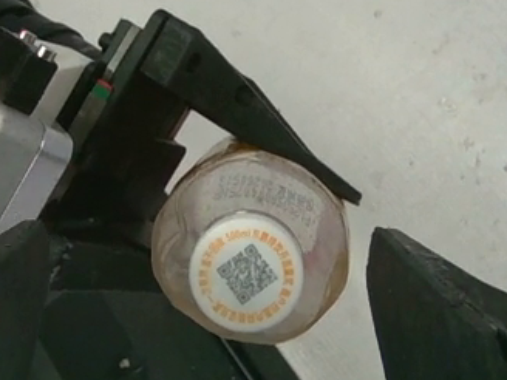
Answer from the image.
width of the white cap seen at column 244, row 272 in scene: 3 centimeters
